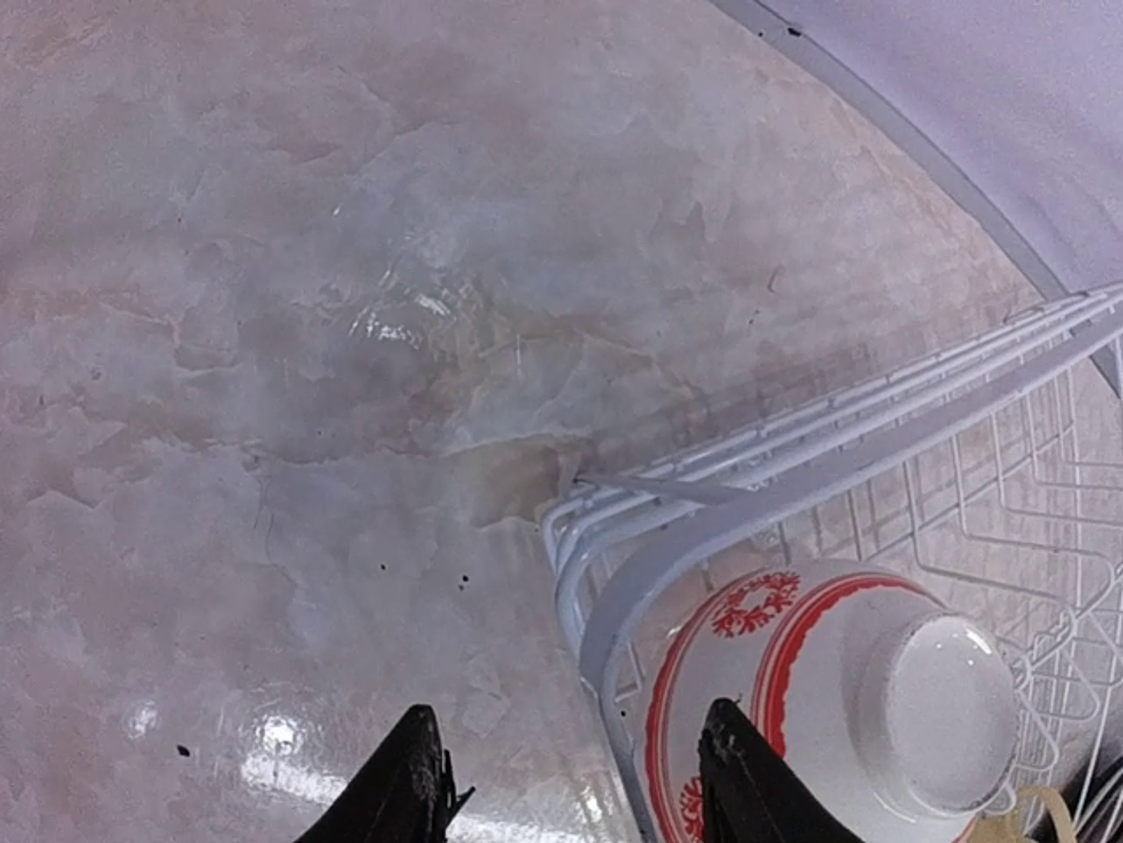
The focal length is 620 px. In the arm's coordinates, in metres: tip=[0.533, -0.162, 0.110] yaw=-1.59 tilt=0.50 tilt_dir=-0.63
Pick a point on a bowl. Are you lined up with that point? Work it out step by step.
Bowl: at (874, 689)
Where the gripper would land: (475, 573)
Gap right in the picture ≈ 0.066 m
Gap up in the picture ≈ -0.008 m
Picture right, in the arm's axes = (cos(yaw), sin(yaw)) = (cos(-1.59), sin(-1.59)) = (-0.019, -1.000)
Picture up, in the arm's axes = (-sin(yaw), cos(yaw)) = (1.000, -0.019)
Move = gap right * picture right + gap up * picture up = 0.066 * (-0.019, -1.000) + (-0.008) * (1.000, -0.019) = (-0.009, -0.066) m
New position = tip + move = (0.533, -0.162) + (-0.009, -0.066) = (0.524, -0.228) m
Length of the move = sqrt((-0.009)^2 + (-0.066)^2) = 0.067 m
Lined up (within 0.02 m)? 0.067 >= 0.02, so no
